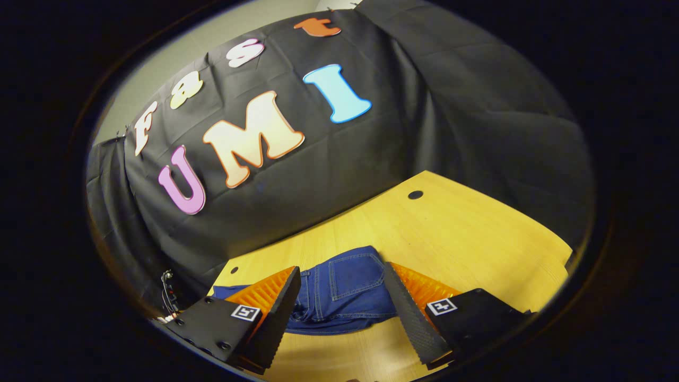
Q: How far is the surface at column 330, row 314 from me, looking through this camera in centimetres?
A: 24.5 cm
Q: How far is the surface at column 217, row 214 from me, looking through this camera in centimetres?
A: 60.4 cm
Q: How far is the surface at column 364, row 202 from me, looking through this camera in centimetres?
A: 68.7 cm
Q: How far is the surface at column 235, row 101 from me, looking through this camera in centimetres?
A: 51.8 cm
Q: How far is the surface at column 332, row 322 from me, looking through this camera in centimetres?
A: 23.9 cm
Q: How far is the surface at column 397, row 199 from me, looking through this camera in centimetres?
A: 59.9 cm
